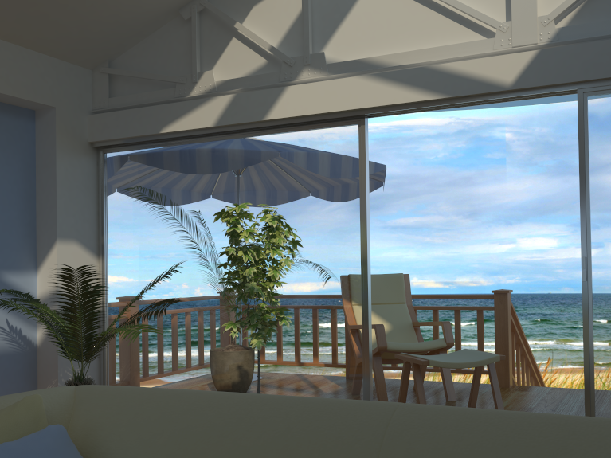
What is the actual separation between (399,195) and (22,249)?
261 inches

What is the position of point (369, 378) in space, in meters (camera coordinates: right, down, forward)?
(0.40, 0.93, 4.34)

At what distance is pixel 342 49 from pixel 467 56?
84 centimetres

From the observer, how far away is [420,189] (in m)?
10.7

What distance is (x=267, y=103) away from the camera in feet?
15.3

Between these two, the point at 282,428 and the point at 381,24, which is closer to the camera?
the point at 282,428

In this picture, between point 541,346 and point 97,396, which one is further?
point 541,346

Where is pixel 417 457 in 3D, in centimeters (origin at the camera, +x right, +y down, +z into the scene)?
(26, 54, 163)

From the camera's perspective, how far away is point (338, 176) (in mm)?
4530

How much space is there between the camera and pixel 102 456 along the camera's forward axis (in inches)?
79.5

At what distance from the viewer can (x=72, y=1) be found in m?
4.61

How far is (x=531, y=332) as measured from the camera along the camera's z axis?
33.3ft

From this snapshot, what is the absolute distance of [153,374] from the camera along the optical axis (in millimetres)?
5148

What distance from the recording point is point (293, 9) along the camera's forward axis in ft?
15.5

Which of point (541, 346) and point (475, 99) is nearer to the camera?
point (475, 99)

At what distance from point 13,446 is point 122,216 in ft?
12.0

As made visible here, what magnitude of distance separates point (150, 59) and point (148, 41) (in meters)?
0.14

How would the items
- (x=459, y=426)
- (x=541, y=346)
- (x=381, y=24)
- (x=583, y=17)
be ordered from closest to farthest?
(x=459, y=426)
(x=583, y=17)
(x=381, y=24)
(x=541, y=346)

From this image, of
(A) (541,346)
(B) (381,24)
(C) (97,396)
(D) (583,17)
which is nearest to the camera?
(C) (97,396)

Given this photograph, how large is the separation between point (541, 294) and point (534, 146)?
2.17 metres

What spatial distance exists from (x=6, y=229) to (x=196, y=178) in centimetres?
133

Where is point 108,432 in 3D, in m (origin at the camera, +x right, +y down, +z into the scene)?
(-0.57, 0.59, 2.06)

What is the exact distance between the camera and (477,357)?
4.72 m
